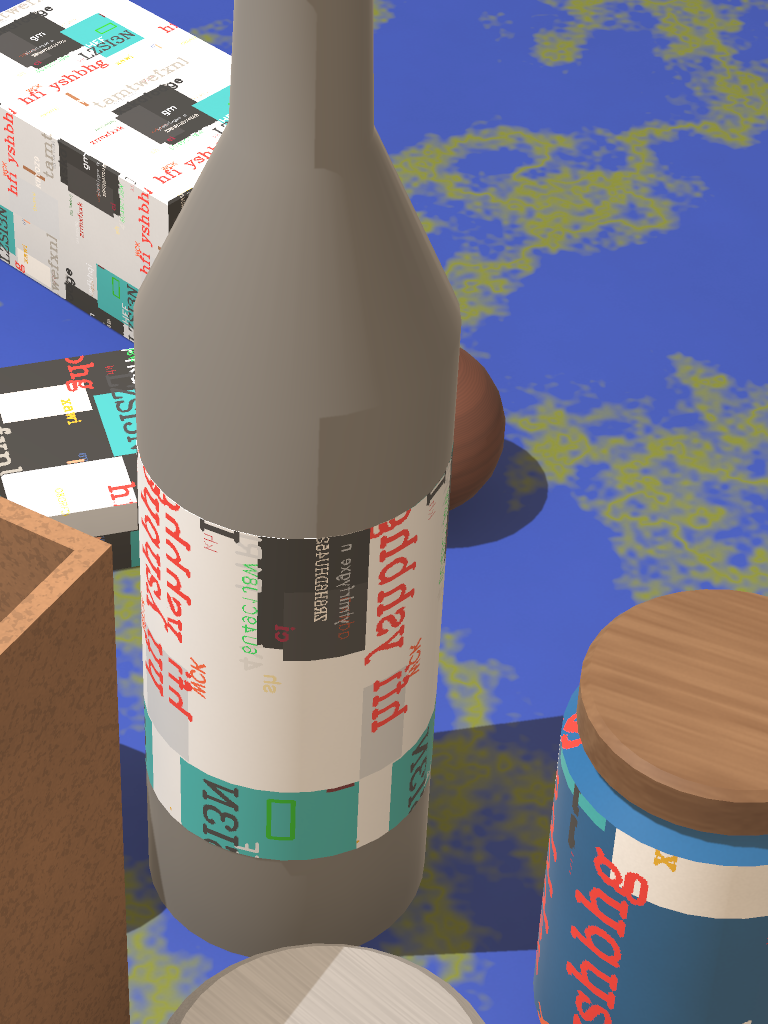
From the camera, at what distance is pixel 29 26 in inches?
37.74

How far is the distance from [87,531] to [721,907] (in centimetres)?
26.8

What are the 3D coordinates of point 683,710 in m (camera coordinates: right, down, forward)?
(0.069, 0.046, 0.644)

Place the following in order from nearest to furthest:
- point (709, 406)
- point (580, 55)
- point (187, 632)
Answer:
point (187, 632)
point (709, 406)
point (580, 55)

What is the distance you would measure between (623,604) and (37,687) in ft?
1.151

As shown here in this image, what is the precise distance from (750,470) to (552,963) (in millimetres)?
248

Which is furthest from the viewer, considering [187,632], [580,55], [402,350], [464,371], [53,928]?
[580,55]

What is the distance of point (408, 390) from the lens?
62.2 centimetres

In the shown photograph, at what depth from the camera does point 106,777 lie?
565mm

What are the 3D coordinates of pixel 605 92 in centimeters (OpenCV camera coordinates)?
(8.5, -16.1, 106.3)

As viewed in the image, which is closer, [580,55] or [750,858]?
[750,858]

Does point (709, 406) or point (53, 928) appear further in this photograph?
point (709, 406)

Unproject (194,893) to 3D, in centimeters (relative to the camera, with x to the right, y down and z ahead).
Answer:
(-5.0, 10.1, 73.1)

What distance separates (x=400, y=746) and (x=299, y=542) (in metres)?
0.085

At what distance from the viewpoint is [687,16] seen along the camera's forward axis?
3.634ft

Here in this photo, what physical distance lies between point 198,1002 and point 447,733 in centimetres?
22.7

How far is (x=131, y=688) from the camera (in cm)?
81.1

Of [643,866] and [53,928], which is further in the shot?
[643,866]

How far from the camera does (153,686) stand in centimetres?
69.9

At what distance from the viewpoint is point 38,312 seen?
94.6 cm

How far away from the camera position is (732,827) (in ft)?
2.069

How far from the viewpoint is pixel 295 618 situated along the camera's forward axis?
0.654 metres

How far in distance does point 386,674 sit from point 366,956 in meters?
0.098
